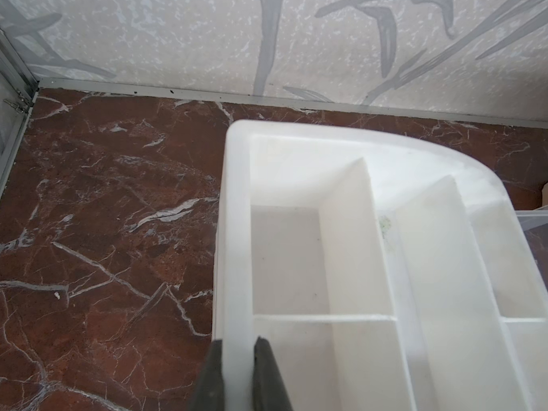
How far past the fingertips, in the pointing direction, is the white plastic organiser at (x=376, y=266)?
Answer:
4.5 centimeters.
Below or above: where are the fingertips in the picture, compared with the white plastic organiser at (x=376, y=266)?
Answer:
Below.
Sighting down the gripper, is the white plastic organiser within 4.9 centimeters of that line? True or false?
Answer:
False.
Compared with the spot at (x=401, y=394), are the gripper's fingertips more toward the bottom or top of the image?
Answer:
Top.
